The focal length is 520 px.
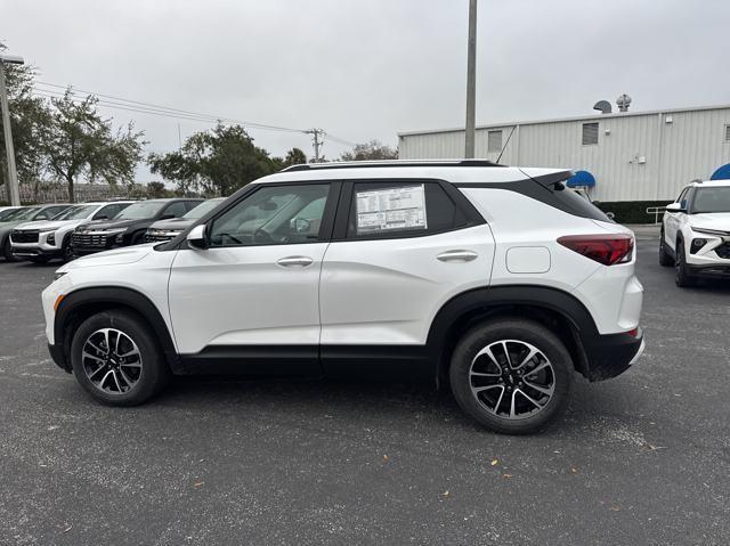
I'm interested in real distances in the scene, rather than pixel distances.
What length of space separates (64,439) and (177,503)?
4.24 feet

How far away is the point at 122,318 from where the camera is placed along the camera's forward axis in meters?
3.85

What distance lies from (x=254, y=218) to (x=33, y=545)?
225cm

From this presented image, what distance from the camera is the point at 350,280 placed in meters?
3.44

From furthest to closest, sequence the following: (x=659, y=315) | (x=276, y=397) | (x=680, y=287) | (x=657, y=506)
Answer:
1. (x=680, y=287)
2. (x=659, y=315)
3. (x=276, y=397)
4. (x=657, y=506)

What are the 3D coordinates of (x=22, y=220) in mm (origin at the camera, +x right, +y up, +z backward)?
(-9905, 1516, -14984)

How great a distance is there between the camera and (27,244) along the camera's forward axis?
1285cm

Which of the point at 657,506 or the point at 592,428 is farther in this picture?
the point at 592,428

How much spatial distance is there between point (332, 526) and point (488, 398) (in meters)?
1.40

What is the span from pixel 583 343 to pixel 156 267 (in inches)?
117

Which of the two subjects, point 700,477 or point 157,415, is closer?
point 700,477

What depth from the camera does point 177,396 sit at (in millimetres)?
4199

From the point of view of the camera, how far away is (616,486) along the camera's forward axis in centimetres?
285

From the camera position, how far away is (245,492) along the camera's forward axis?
284 cm

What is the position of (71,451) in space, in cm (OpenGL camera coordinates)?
(-189, -115, -333)

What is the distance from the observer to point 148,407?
13.1ft

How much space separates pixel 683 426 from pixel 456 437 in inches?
62.0

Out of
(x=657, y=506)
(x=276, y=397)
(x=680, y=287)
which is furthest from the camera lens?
(x=680, y=287)

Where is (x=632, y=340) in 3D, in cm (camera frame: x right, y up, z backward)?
(171, -43, -332)

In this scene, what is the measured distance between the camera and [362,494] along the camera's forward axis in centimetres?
281

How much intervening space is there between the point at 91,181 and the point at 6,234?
15.7m

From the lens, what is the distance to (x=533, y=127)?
2348 centimetres

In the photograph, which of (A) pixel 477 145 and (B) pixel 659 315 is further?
(A) pixel 477 145
